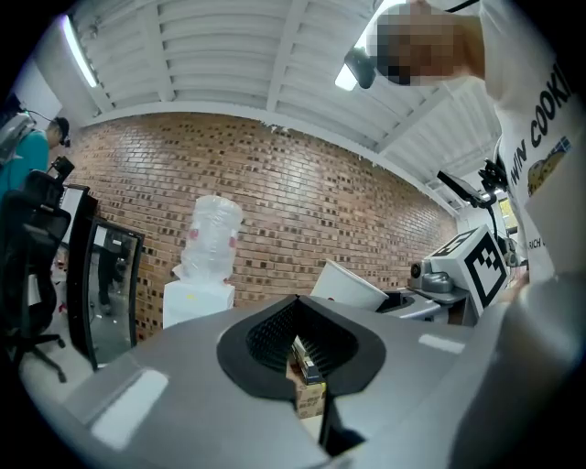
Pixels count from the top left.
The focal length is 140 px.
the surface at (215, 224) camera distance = 23.4 in
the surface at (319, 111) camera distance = 56.2 in
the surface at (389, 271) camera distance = 52.0 in
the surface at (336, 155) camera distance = 56.2 in
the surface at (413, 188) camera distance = 73.9 in
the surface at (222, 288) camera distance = 23.6 in
